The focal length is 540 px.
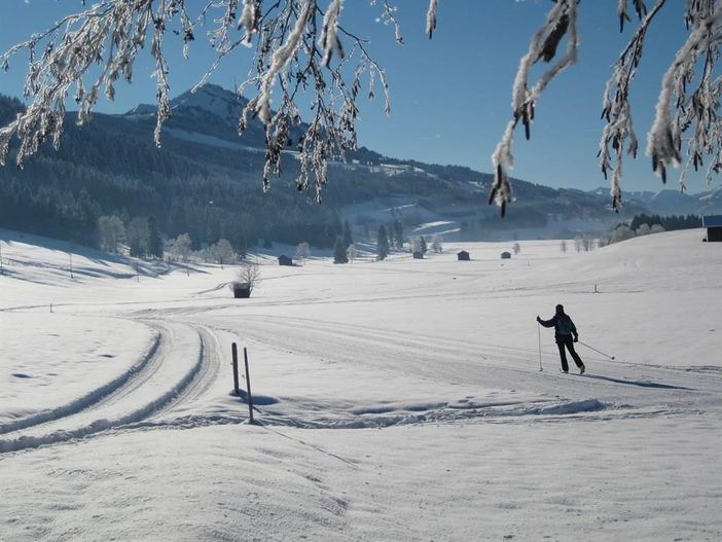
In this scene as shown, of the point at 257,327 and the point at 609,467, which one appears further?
the point at 257,327

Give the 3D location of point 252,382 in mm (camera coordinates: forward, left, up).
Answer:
(14391, 2907, -2976)

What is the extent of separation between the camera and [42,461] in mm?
7699

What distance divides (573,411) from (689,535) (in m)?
6.35

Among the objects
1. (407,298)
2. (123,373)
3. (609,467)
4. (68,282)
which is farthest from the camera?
(68,282)

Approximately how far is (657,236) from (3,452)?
81.9 m

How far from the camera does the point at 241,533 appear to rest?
5.05m

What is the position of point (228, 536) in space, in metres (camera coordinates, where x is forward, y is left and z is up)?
(4.93, 1.21, -2.44)

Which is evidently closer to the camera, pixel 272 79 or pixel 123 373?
pixel 272 79

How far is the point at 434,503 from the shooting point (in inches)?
249

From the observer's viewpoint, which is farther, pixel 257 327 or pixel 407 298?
pixel 407 298

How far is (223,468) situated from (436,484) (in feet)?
8.95

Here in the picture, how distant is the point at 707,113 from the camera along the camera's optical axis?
464cm

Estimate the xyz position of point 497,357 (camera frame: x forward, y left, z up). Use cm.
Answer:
(1883, -478, -303)

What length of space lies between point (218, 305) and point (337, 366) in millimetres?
31148

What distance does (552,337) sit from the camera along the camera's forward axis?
2369 cm

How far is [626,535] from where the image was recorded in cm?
544

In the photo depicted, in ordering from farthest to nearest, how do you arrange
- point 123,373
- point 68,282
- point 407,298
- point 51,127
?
point 68,282 > point 407,298 > point 123,373 > point 51,127

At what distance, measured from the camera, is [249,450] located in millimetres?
7867

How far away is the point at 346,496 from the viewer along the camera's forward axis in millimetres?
6434

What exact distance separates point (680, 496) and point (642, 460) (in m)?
1.57

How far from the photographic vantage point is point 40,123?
15.3 feet

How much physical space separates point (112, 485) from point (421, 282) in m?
66.3
